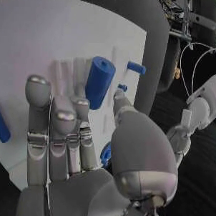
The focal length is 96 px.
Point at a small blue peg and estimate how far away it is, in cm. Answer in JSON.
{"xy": [136, 68], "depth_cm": 19.0}
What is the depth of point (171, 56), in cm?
92.5
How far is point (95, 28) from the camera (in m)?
0.12
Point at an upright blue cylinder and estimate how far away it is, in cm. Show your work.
Pixel: (99, 82)
Opposite edges: (87, 81), (109, 86)
Size in pixels = sqrt((109 - 87)^2 + (86 - 81)^2) = 23 px
Physical size ≈ 3.1 cm
Depth = focal length * physical size / size in pixels = 96 * 3.1 / 23 = 12.9 cm
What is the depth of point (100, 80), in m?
0.12
